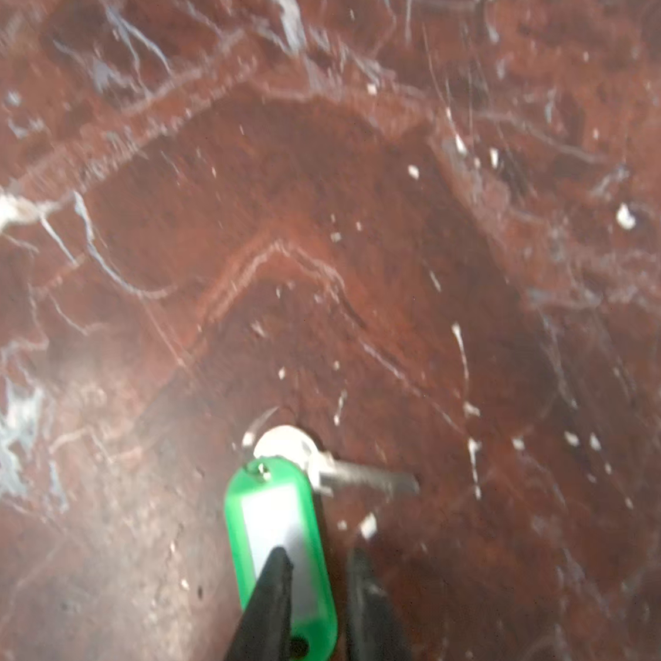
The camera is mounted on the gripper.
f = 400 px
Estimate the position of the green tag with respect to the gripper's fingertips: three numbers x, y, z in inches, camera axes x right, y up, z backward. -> (-0.4, 0.4, -0.2)
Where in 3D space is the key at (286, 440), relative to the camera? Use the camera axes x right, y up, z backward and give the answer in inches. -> (-0.3, -1.0, -4.2)
